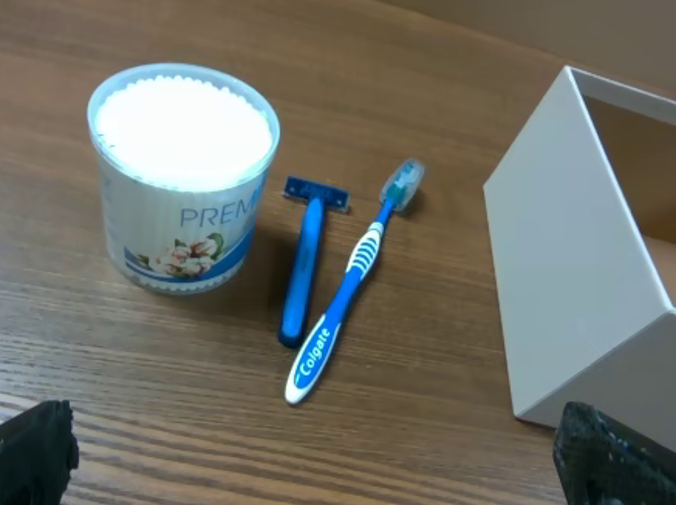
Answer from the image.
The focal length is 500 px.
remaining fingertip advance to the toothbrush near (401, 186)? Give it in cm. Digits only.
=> 23.3
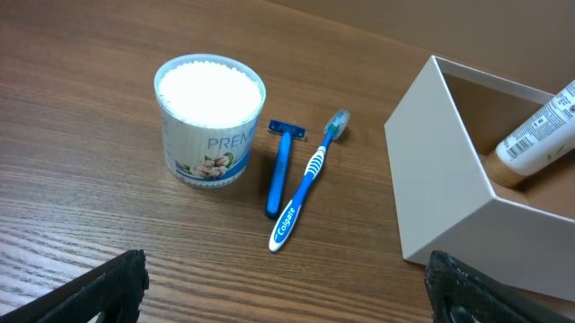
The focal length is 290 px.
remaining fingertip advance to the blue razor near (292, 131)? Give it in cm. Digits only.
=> 22.6
